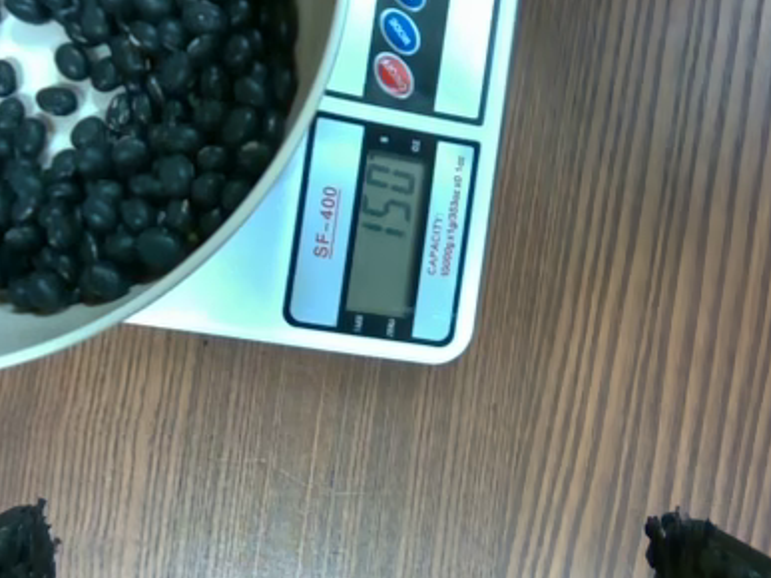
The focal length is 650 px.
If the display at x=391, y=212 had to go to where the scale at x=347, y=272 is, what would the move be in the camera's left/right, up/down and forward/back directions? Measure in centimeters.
left: 1.4 cm / down: 1.9 cm / back: 0.2 cm
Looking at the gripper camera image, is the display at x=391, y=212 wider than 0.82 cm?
yes
